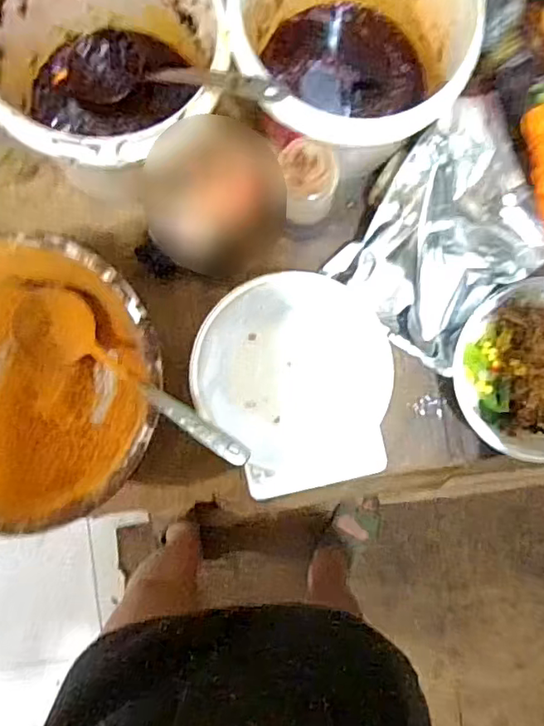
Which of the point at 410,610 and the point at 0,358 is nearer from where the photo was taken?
the point at 0,358

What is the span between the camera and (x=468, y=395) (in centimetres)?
51.6

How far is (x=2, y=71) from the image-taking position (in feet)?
1.60

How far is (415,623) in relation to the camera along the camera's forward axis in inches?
57.95

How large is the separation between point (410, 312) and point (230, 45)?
270 mm

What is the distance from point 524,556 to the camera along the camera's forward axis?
4.609 ft

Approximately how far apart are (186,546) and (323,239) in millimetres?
1028

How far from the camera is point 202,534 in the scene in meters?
1.43

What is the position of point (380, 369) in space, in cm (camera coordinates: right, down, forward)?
(10.4, 0.7, 53.8)

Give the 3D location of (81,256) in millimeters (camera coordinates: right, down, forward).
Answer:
(-161, -90, 492)

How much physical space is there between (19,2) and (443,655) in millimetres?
1595

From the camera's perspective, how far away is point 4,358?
58.7cm

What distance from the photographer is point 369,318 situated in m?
0.53

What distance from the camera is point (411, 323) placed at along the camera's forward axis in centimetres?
52.9

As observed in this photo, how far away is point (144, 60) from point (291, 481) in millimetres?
435

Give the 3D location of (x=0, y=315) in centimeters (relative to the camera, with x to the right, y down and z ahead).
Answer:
(-26.7, -4.6, 57.5)

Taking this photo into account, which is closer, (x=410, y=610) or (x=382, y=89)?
(x=382, y=89)

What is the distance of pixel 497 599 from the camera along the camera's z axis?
143.0cm

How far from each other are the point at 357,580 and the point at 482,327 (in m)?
1.13

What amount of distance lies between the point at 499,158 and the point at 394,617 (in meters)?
1.34

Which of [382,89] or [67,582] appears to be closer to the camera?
[382,89]
